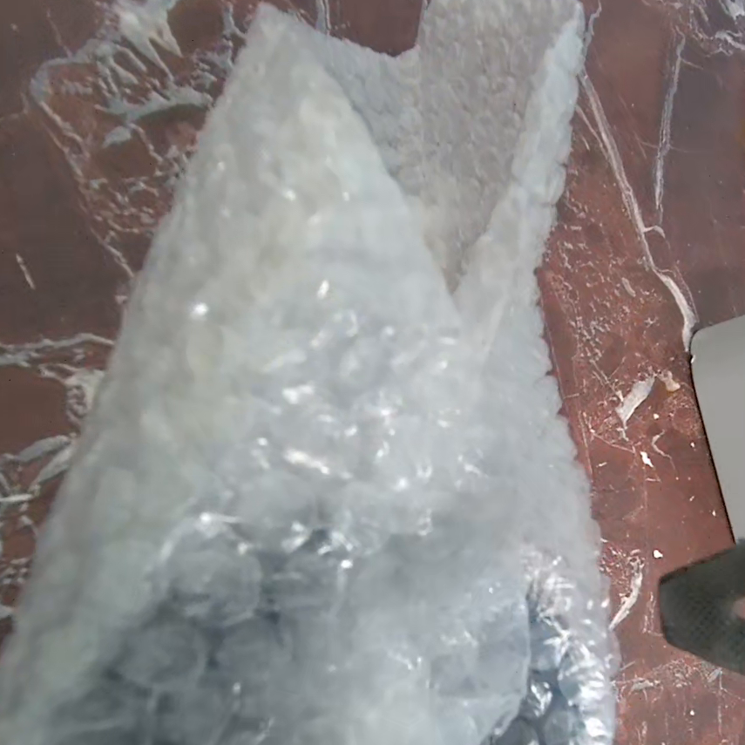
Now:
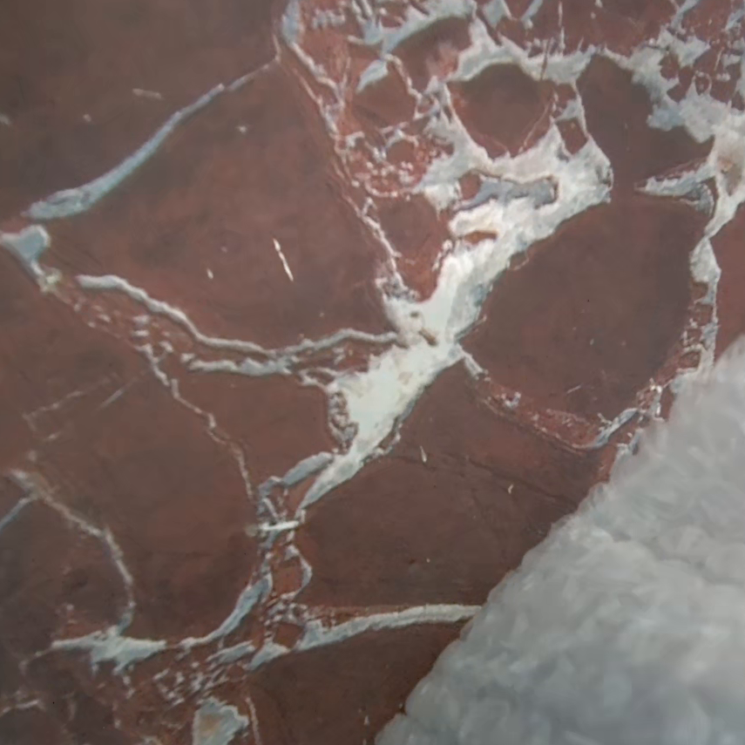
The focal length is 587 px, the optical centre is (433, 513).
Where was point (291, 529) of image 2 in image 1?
[24, 501]
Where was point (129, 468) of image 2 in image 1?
out of view
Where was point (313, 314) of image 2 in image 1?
[53, 318]
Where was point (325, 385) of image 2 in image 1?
[64, 379]
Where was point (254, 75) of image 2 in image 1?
[2, 120]
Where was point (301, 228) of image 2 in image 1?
[44, 247]
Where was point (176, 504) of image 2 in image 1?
out of view
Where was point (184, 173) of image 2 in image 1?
out of view
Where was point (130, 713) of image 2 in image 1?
out of view
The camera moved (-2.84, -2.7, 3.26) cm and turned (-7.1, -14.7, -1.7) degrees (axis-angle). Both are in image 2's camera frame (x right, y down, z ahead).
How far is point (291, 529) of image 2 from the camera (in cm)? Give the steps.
Same point in image 1: (24, 501)
Lens distortion: small
With the camera's turn undone = (24, 501) rotated by (7.1, 14.7, 1.7) degrees = (216, 425)
Parallax in y = 425 − 529 = -104 px
Pixels from centre = 425 − 513 = -88 px
Depth = (focal length × move down − pixels from centre × move ahead) / parallax = (587 × (-2.7) − (-88) × 3.26) / (-104) = (-1584.9 − (-286.88)) / (-104) = -1298.02 / (-104) = 12.5 cm
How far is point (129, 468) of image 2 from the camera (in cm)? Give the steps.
Same point in image 1: out of view, so can't triangulate
Estimated depth ≈ 11.8 cm
